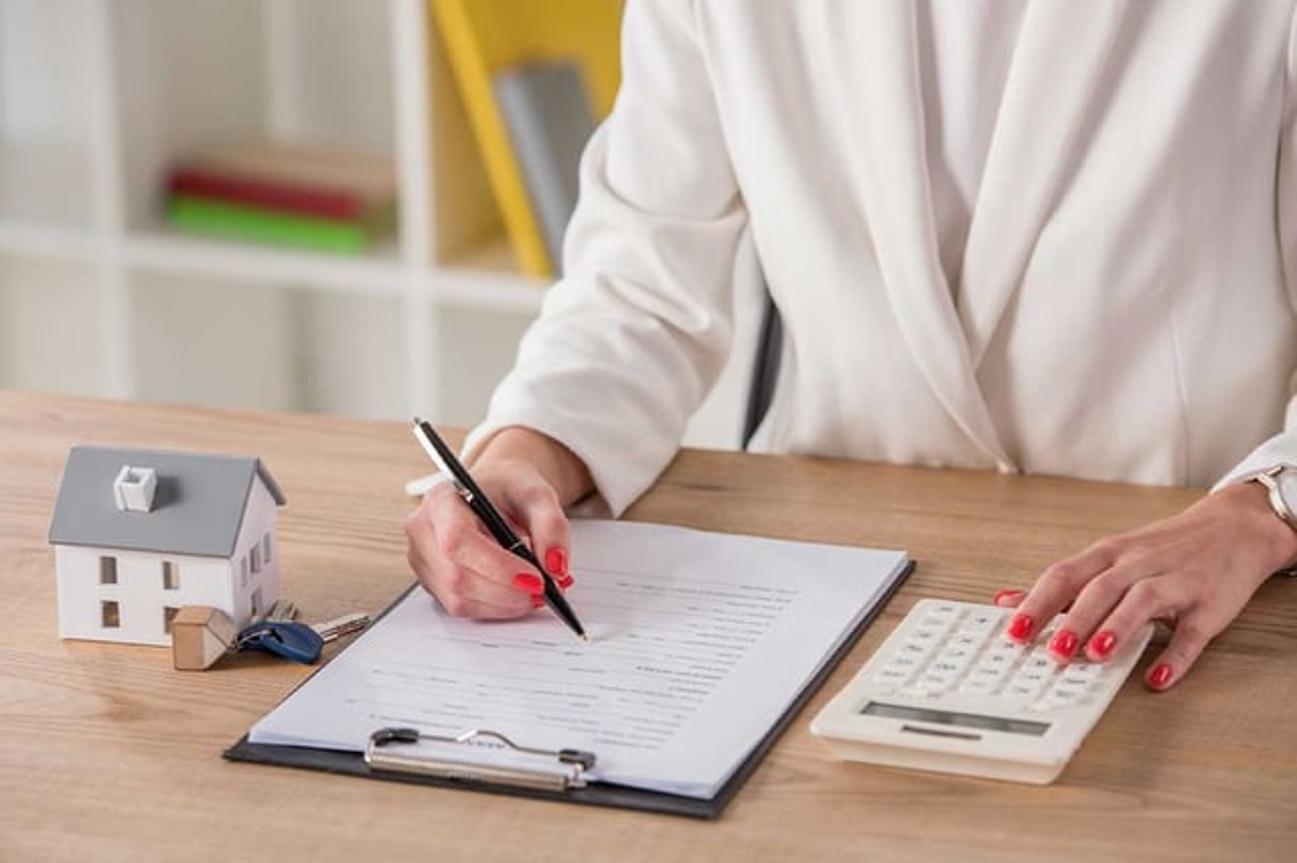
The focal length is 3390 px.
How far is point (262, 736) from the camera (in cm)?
166.1
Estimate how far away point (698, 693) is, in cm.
170.0
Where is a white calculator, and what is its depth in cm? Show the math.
Location: (969, 697)
Edges: (811, 722), (1119, 685)
Size in the image = sqrt((1119 - 811)^2 + (722 - 685)^2) = 310 px
Real size ≈ 15.2 cm
Depth = focal length * real size / size in the image = 3390 * 15.2 / 310 = 166.2 cm
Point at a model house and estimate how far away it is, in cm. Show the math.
Location: (161, 541)
Edges: (55, 558), (274, 521)
Size in the image = sqrt((274 - 55)^2 + (558 - 521)^2) = 222 px
Real size ≈ 11.7 cm
Depth = focal length * real size / size in the image = 3390 * 11.7 / 222 = 178.7 cm
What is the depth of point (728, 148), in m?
2.200
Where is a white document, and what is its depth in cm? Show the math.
Location: (633, 673)
Edges: (250, 734), (906, 564)
Size in the image = sqrt((906 - 250)^2 + (734 - 564)^2) = 678 px
Real size ≈ 35.0 cm
Depth = focal length * real size / size in the image = 3390 * 35.0 / 678 = 175.0 cm
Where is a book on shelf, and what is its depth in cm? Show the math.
Location: (284, 197)
Edges: (167, 191), (396, 203)
Size in the image = sqrt((396 - 167)^2 + (203 - 191)^2) = 229 px
Real size ≈ 23.8 cm
Depth = focal length * real size / size in the image = 3390 * 23.8 / 229 = 352.3 cm
